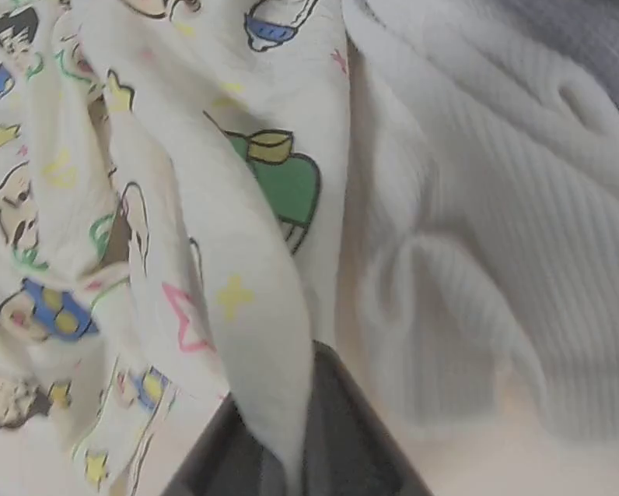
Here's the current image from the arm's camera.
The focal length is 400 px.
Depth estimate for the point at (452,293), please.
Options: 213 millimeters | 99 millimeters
99 millimeters
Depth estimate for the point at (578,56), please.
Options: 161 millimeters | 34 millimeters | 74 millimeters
74 millimeters
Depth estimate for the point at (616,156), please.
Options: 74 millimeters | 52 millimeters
74 millimeters
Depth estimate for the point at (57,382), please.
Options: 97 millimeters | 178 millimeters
178 millimeters
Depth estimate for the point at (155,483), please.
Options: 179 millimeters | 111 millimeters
179 millimeters
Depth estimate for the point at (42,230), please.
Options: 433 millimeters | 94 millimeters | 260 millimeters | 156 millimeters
156 millimeters
